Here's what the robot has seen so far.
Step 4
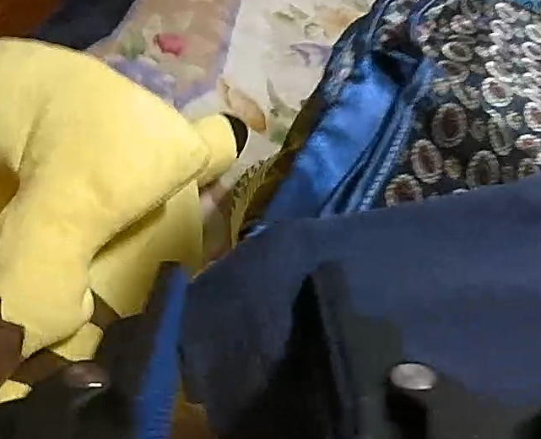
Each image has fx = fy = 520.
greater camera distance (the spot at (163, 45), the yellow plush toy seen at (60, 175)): The spot at (163, 45).
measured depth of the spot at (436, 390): 3.0 in.
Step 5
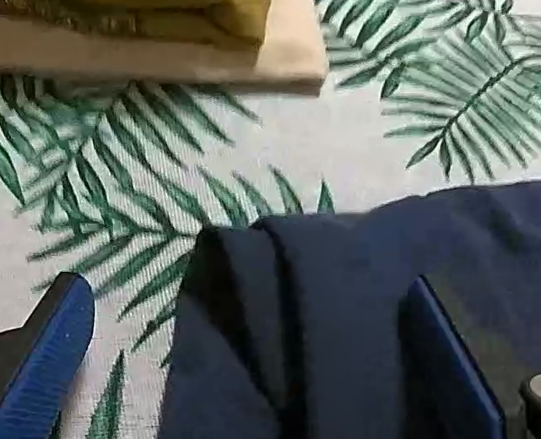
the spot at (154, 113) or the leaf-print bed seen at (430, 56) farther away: The leaf-print bed seen at (430, 56).
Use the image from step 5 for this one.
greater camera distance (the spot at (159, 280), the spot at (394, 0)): The spot at (394, 0).
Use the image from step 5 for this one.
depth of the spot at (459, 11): 9.1 in.
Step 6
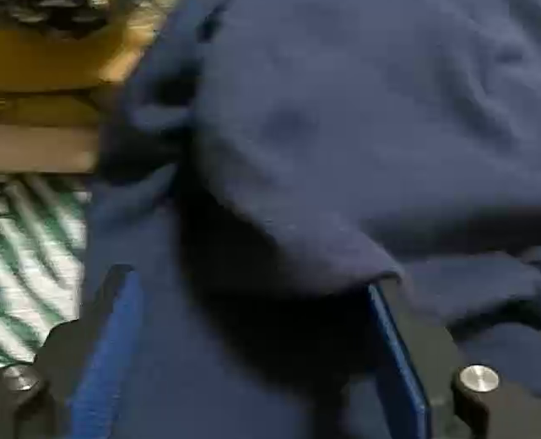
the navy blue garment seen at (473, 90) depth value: 6.7 in.
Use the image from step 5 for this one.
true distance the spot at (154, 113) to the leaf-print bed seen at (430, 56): 4.7 in.
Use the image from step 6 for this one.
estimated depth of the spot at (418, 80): 6.6 in.
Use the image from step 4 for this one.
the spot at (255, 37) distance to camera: 29.3 in.
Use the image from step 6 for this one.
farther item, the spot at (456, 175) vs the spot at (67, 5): The spot at (456, 175).
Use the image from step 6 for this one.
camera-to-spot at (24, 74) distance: 5.2 in.
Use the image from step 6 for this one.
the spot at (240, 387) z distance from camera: 4.8 in.
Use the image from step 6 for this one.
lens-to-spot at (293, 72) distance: 5.9 in.
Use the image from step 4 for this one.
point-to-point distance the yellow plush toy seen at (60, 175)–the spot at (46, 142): 1.0 in.
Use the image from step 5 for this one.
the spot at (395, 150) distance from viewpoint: 6.8 in.
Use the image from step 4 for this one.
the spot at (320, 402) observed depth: 3.6 in.
